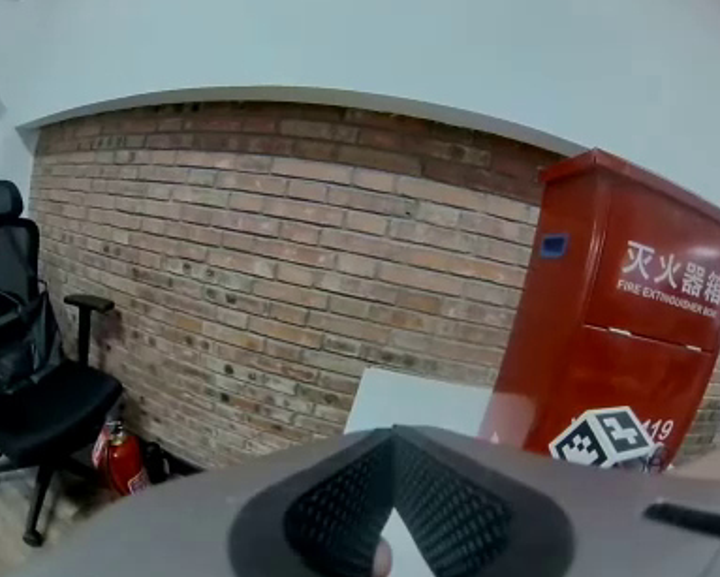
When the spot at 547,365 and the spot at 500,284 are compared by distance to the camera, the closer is the spot at 547,365.
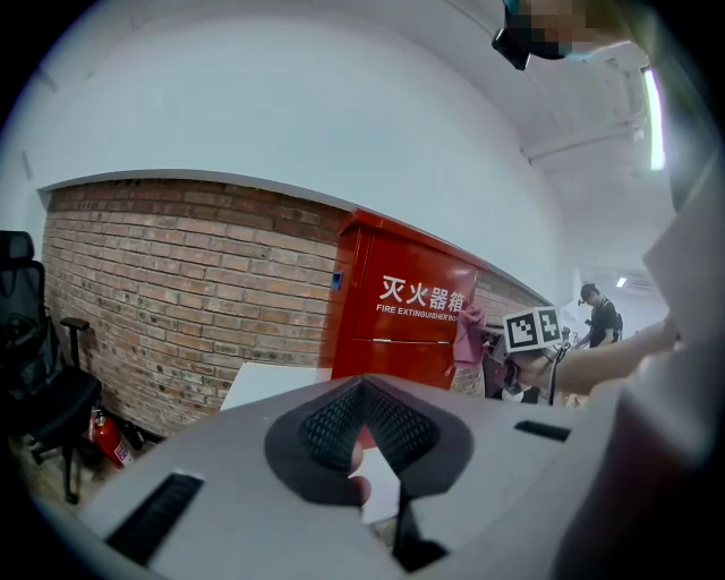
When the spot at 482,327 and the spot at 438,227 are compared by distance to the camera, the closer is the spot at 482,327.
